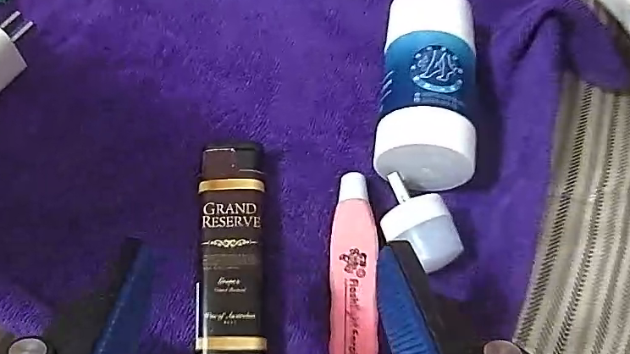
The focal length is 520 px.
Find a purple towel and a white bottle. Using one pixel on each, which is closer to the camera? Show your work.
Purple towel: at (196, 17), depth ≈ 23.9 cm
White bottle: at (426, 132), depth ≈ 16.3 cm
Comparison: 16.3 < 23.9
Closer to the camera: white bottle
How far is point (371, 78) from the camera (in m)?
0.215
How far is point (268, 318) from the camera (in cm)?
16.5
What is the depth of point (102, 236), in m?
0.184
